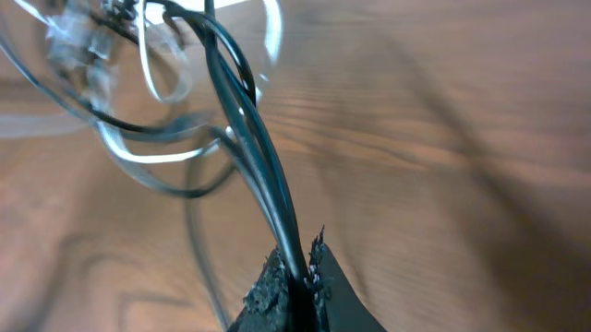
Seen from the camera, the surface at <553, 301> lies at a depth of 168 millimetres.
Looking at the surface at <24, 68> and the surface at <307, 52>, the one further back is the surface at <24, 68>.
In this image, the depth of the surface at <398, 166> is roughly 258 millimetres.
Of the surface at <353, 178> and the surface at <67, 210>, the one nearer the lens is the surface at <353, 178>.
In this image, the depth of the surface at <543, 28> is roughly 264 millimetres.
